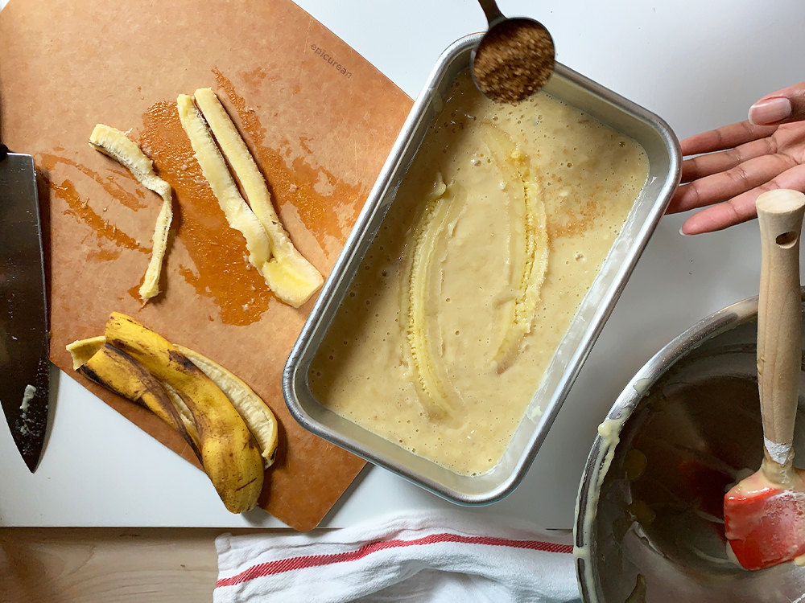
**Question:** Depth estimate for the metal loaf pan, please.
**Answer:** 45cm

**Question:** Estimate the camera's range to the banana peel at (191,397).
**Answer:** 47cm

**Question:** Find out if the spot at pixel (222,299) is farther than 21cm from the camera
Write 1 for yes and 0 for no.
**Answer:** 1

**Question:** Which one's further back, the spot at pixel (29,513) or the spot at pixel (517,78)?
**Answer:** the spot at pixel (29,513)

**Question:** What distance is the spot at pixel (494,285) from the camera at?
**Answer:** 45cm

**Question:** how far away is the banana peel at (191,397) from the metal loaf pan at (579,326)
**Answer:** 23cm

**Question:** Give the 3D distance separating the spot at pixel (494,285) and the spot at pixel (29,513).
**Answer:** 32cm

